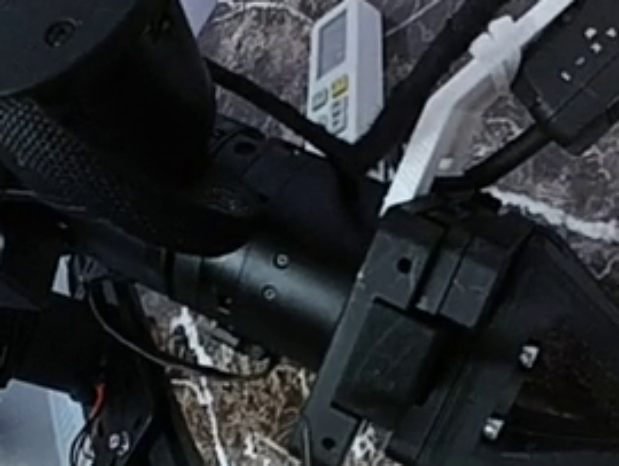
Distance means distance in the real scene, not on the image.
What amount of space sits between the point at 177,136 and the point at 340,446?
3.11 inches

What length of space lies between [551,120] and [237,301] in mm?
91

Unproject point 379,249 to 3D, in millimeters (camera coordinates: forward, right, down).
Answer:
(163, 15, 3)

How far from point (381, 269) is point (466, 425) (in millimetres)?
51

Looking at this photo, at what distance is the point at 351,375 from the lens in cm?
16.8

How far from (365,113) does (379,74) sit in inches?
1.21

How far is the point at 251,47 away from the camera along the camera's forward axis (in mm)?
512

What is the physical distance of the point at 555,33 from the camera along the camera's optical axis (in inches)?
6.97

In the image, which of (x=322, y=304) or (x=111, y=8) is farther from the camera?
(x=322, y=304)

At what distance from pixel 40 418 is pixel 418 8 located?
417mm

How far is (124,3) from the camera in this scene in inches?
5.69

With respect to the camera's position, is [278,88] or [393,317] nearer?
[393,317]

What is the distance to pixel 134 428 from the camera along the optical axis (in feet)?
1.431

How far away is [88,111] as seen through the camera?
5.94 inches

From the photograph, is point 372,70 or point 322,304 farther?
point 372,70

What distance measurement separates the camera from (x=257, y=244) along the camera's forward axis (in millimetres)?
199

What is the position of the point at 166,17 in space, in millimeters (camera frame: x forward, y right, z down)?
(157, -29, -45)

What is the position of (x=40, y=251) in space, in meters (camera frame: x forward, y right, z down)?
(0.235, -0.084, 0.004)

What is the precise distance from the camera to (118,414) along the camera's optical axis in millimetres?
458

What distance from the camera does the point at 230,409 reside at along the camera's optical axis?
1.254 feet

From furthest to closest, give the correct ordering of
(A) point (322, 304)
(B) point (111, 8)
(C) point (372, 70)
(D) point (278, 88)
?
(D) point (278, 88)
(C) point (372, 70)
(A) point (322, 304)
(B) point (111, 8)

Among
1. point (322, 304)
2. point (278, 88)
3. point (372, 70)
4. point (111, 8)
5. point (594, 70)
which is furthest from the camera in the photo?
point (278, 88)
